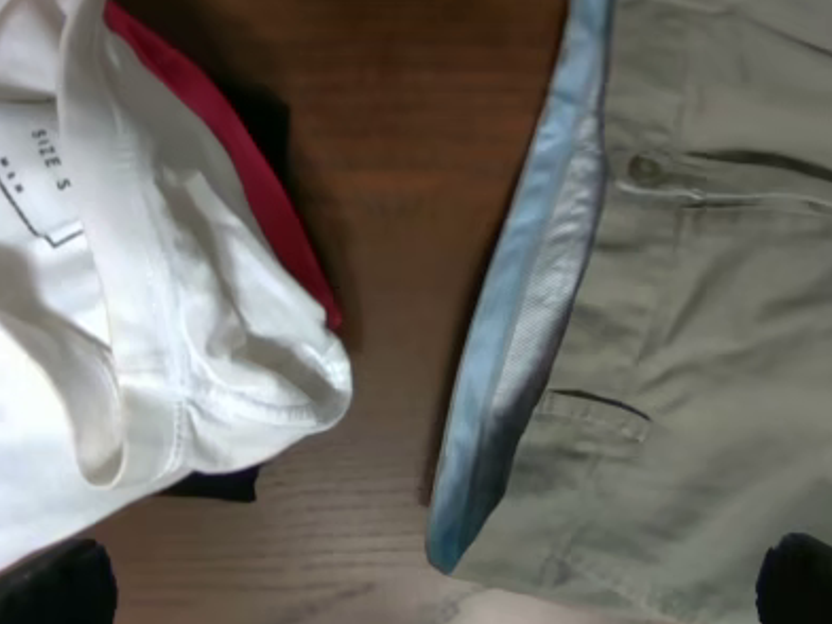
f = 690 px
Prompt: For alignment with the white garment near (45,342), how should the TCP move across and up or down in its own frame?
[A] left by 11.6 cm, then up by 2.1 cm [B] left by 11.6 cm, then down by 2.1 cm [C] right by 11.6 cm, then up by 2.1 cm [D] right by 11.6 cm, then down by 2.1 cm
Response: [B] left by 11.6 cm, then down by 2.1 cm

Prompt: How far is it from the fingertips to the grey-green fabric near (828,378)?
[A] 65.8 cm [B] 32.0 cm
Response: [B] 32.0 cm

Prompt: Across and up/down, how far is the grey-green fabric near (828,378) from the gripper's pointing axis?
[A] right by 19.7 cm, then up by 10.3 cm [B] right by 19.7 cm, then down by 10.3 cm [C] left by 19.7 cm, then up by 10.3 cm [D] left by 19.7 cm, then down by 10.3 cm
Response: [B] right by 19.7 cm, then down by 10.3 cm

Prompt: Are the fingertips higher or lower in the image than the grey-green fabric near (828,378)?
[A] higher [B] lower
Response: [B] lower

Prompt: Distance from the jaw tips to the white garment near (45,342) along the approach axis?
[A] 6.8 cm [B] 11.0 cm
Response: [B] 11.0 cm

